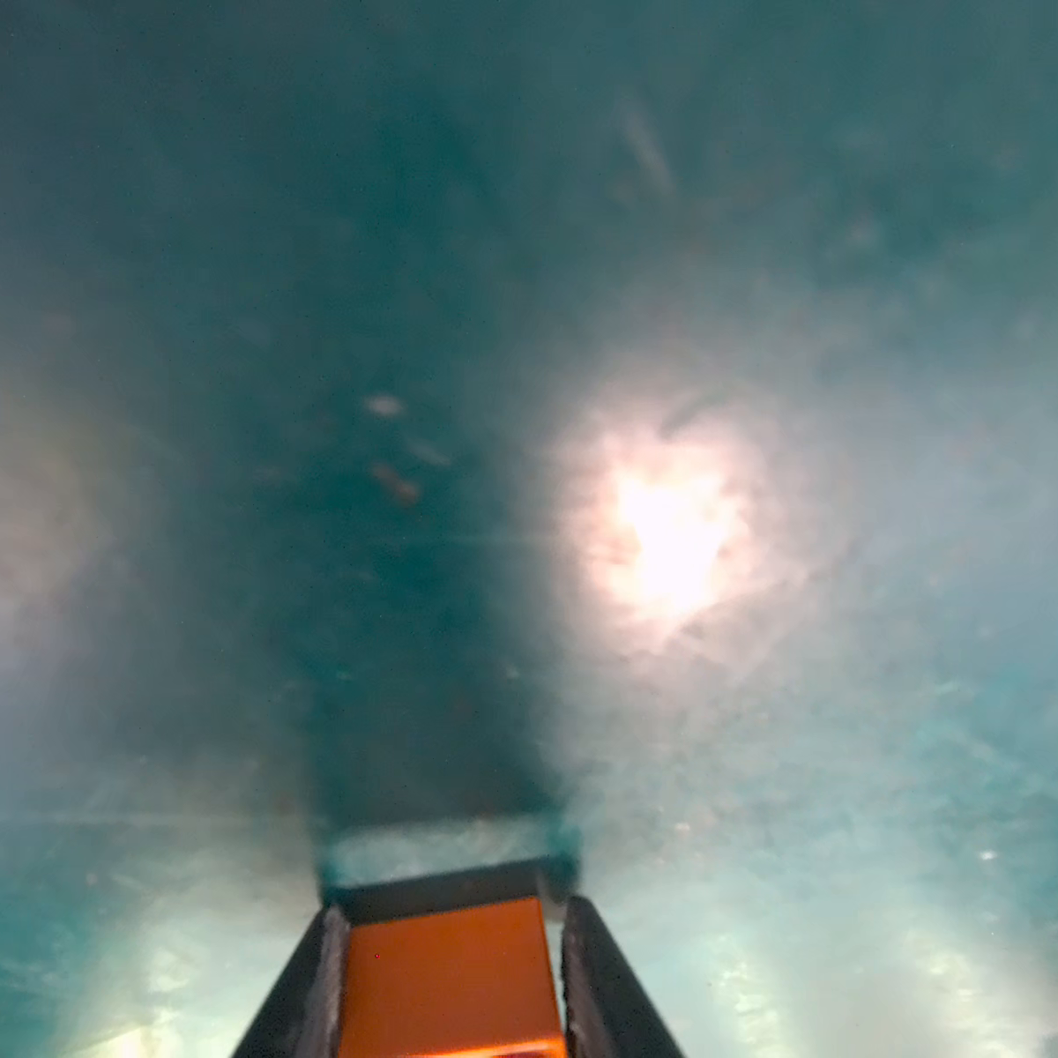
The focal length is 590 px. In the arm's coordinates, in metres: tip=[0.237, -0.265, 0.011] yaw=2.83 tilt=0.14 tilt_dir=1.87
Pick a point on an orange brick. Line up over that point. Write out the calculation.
Orange brick: pixel (448, 972)
Spot straight below the gripper: (456, 891)
Gap right in the image: about -0.002 m
Gap up in the image: about -0.006 m
Image right, in the arm's axes = (cos(yaw), sin(yaw)) = (cos(2.83), sin(2.83)) = (-0.952, 0.307)
Image up, in the arm's axes = (-sin(yaw), cos(yaw)) = (-0.307, -0.952)
Move = gap right * image right + gap up * image up = -0.002 * (-0.952, 0.307) + (-0.006) * (-0.307, -0.952) = (0.004, 0.005) m
New position = tip + move = (0.237, -0.265) + (0.004, 0.005) = (0.241, -0.260) m
Length of the move = sqrt(0.004^2 + 0.005^2) = 0.006 m
Lined up to begin with (within 0.02 m)? 0.006 < 0.02, so yes
